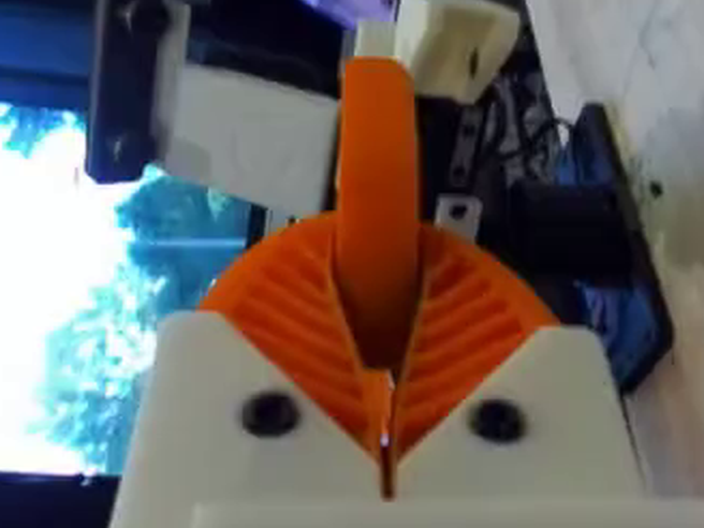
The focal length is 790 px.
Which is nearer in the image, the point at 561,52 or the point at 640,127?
the point at 640,127

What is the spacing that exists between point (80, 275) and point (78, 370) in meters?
0.379

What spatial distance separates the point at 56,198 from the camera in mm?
3100

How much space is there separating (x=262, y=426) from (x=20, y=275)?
9.885 ft

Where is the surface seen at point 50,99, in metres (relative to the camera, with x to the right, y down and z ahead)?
(-1.289, -0.706, 3.347)

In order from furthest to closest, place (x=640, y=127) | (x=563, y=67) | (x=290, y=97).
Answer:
1. (x=563, y=67)
2. (x=640, y=127)
3. (x=290, y=97)

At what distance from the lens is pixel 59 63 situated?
137.42 inches

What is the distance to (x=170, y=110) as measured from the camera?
373 millimetres

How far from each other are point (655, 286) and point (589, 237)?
0.168 ft

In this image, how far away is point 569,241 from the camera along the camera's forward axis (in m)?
0.476

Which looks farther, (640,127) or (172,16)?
(640,127)

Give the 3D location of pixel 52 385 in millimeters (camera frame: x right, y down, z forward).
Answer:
(-1009, 406, 2712)

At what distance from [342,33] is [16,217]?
166.0cm

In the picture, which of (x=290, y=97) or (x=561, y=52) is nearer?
(x=290, y=97)

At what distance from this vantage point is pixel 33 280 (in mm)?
2894

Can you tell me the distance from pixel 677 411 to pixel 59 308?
2.732 meters

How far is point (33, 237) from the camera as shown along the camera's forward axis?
9.791 ft

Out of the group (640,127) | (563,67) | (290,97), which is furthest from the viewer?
(563,67)

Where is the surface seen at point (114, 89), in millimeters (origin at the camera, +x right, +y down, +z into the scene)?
(-111, -82, 366)

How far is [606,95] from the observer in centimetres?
53.7

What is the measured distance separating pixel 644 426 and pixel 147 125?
12.52 inches

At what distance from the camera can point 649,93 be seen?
474 millimetres

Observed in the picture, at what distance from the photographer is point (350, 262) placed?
0.158m
